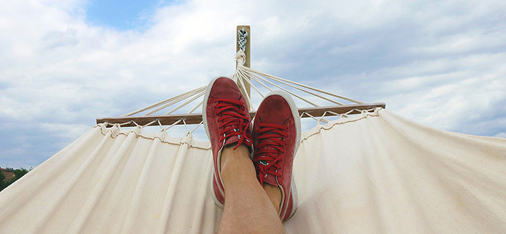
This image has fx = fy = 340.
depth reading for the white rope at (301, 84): 1.134 m
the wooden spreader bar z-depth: 0.965 m
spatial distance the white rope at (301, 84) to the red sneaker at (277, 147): 0.536 m
